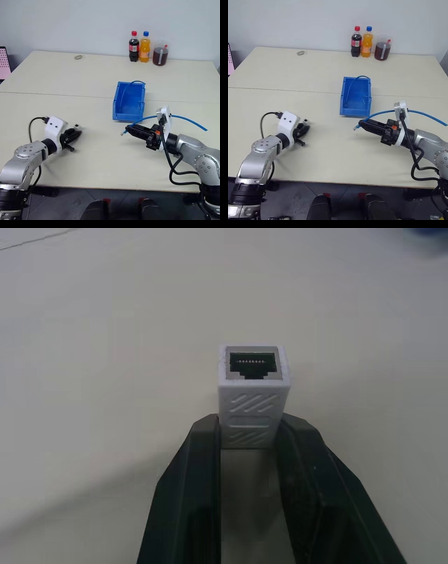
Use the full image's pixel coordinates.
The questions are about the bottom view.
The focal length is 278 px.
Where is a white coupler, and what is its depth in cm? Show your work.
Pixel: (254, 391)
Edge pixels: (219, 397), (287, 397)
Span in the image = 287 - 219 = 68 px
Physical span: about 1.9 cm
Depth = focal length * physical span / span in the image = 278 * 1.9 / 68 = 7.8 cm
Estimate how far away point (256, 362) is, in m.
0.080
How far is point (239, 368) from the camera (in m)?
0.079
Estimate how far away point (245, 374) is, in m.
0.078
